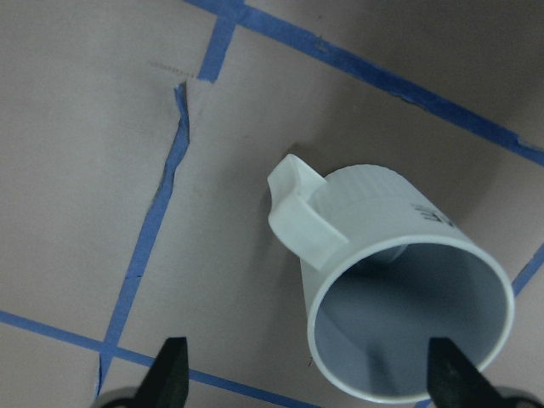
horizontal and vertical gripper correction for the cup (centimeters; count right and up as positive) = 6.2, 0.3
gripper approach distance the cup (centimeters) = 8.4
